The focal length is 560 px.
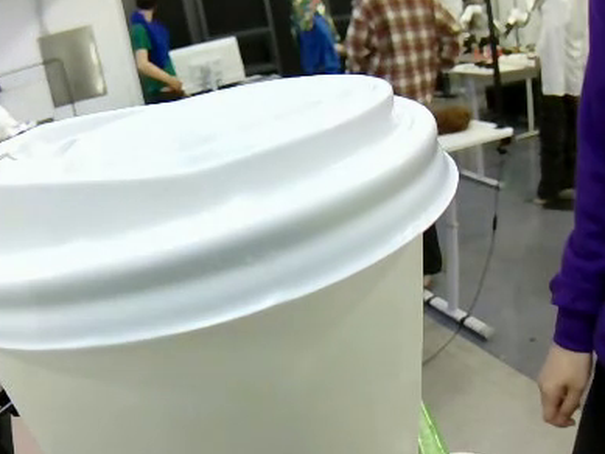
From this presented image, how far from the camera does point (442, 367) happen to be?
216.7 cm

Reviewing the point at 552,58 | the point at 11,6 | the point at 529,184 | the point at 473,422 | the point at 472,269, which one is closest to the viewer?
the point at 473,422

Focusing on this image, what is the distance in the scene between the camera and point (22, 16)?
5351 mm

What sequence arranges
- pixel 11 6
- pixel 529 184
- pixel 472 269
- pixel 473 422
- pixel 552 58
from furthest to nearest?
1. pixel 11 6
2. pixel 529 184
3. pixel 552 58
4. pixel 472 269
5. pixel 473 422

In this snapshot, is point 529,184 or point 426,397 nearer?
point 426,397

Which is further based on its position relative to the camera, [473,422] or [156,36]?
[156,36]

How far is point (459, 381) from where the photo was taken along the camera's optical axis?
6.808 feet

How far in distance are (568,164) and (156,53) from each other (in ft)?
10.152

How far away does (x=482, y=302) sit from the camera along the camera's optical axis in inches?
102.00

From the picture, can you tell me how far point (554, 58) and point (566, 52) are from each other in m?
0.098

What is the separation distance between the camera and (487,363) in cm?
214.2

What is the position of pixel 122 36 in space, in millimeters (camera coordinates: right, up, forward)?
(-1950, 2158, 5884)

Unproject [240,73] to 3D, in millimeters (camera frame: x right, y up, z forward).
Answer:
(-547, 1415, 5098)

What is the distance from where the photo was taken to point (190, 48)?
15.860 ft

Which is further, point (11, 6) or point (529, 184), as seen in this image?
point (11, 6)

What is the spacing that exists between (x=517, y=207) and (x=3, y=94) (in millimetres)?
5134

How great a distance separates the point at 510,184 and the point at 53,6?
491.2 centimetres

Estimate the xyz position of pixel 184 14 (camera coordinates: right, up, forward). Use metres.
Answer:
(-1.272, 2.416, 6.030)

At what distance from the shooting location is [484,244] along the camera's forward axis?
314.3 cm

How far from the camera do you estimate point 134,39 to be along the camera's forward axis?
13.417ft

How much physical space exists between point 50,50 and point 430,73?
4.629m

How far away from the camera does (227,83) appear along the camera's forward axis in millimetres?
5021

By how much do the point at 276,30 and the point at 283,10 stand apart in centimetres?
27.1
